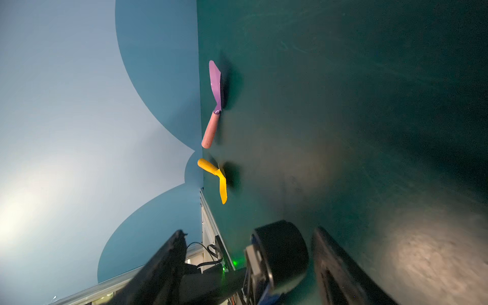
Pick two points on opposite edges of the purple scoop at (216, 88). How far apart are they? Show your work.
Physical span: about 10.0 cm
Edges: (214, 62), (219, 113)
Span in pixels = sqrt((219 - 214)^2 + (113 - 62)^2) = 51 px
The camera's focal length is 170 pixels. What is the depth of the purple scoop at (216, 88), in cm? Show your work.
Distance from the camera = focal length * physical span / span in pixels = 170 * 10.0 / 51 = 33.3 cm
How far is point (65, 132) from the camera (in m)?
0.458
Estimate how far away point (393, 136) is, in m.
0.110
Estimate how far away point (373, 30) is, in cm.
11.4
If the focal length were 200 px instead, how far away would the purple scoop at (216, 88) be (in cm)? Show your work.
Distance from the camera = focal length * physical span / span in pixels = 200 * 10.0 / 51 = 39.2 cm
